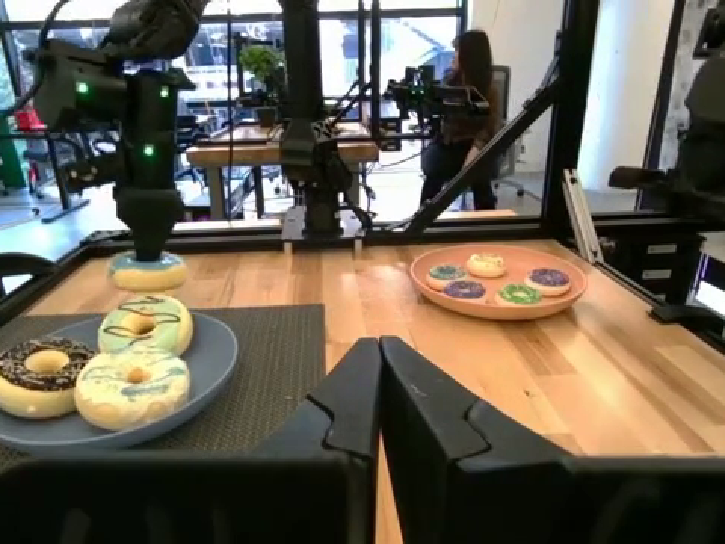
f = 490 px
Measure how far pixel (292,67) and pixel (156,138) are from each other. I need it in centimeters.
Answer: 25.6 centimeters
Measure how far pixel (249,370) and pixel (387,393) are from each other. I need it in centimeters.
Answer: 35.5 centimeters
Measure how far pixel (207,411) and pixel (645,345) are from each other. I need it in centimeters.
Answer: 39.4 centimeters
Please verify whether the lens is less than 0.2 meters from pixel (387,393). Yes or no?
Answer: Yes
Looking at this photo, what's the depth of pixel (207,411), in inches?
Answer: 14.5 inches
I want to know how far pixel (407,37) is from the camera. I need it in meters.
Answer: 3.783 meters
